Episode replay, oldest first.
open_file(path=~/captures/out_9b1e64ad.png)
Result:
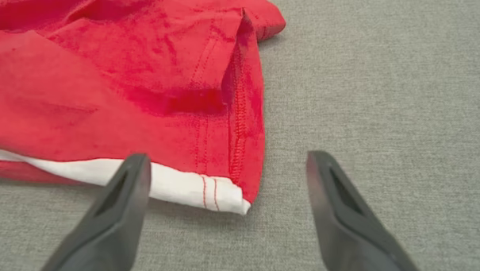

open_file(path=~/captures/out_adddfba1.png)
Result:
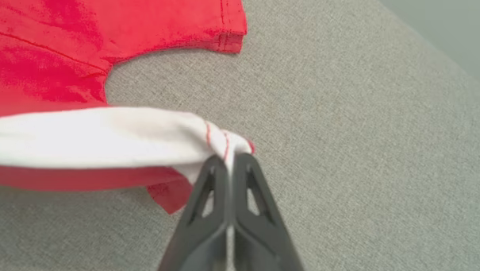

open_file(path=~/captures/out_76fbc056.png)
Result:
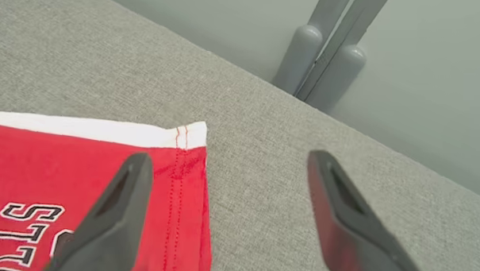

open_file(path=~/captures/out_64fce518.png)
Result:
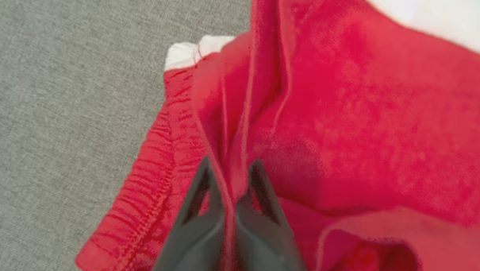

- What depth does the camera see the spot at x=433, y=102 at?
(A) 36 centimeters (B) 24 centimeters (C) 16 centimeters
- (C) 16 centimeters
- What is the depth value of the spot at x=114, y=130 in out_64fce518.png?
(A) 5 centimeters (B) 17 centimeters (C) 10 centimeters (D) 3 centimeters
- (B) 17 centimeters
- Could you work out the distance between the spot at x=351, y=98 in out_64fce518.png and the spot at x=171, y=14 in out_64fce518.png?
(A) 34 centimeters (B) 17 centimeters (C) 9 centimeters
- (C) 9 centimeters
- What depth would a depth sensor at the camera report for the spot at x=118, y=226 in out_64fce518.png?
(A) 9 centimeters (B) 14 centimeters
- (B) 14 centimeters
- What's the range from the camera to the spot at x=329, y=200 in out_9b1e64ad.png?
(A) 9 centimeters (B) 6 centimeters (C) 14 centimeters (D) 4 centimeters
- (A) 9 centimeters
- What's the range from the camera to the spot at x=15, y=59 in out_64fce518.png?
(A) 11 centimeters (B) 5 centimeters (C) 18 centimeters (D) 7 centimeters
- (C) 18 centimeters
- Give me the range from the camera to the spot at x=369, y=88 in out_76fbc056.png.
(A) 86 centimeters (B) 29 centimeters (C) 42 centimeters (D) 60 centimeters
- (D) 60 centimeters
